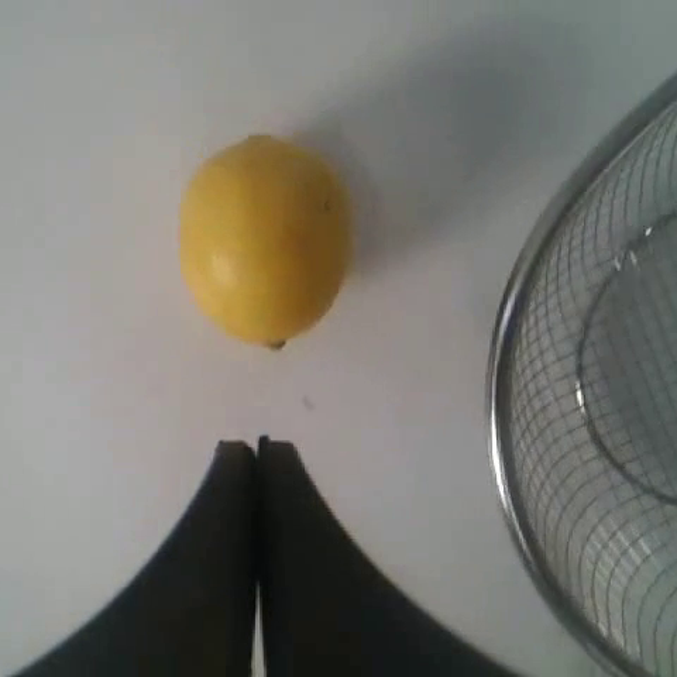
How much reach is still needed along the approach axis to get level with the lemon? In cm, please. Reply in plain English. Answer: Close to 9.9 centimeters.
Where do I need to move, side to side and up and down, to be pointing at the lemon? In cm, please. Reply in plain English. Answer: Move the gripper 0.4 centimeters to the right and 1.8 centimeters up.
